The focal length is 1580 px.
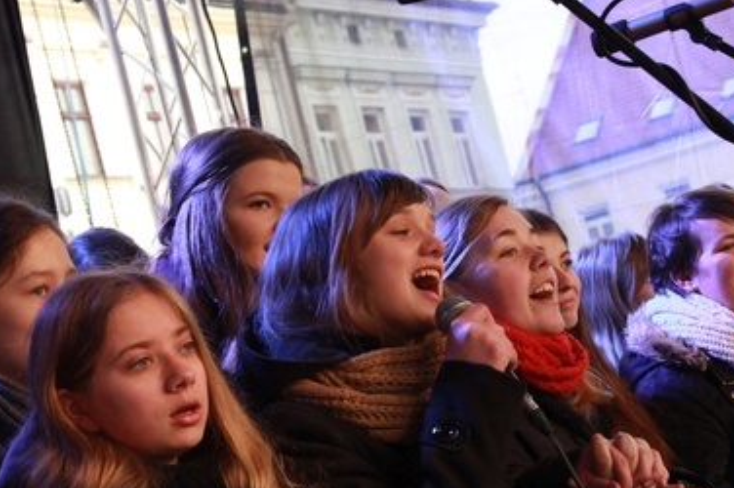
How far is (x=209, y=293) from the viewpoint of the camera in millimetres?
2821

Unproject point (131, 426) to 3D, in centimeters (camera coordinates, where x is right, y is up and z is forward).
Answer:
(-30, -23, 203)

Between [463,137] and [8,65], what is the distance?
2233 millimetres

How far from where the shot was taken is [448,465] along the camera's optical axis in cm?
206

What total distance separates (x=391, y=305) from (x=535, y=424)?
27 centimetres

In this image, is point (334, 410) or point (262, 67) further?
point (262, 67)

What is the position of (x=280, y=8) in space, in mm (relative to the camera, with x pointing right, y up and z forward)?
(-317, 867, 5904)

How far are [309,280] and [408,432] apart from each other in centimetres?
29

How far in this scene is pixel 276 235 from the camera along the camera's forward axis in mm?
2460

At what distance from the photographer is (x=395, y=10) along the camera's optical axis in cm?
589

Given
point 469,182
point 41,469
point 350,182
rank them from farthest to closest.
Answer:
point 469,182, point 350,182, point 41,469

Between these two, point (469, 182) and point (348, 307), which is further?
point (469, 182)

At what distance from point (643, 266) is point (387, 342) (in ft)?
4.65

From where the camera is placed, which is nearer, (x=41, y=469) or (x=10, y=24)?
(x=41, y=469)

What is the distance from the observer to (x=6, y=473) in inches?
80.3

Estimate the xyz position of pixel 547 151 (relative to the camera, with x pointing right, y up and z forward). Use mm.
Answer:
(642, 331, 5605)

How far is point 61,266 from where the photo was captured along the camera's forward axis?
8.30 ft

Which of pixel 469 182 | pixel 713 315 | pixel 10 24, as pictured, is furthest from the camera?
pixel 469 182

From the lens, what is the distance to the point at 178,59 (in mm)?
5233

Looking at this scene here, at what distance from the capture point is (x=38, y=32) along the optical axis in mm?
5981

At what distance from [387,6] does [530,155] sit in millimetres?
800

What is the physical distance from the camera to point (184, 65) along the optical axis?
5.39 m

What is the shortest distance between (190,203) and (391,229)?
68 cm
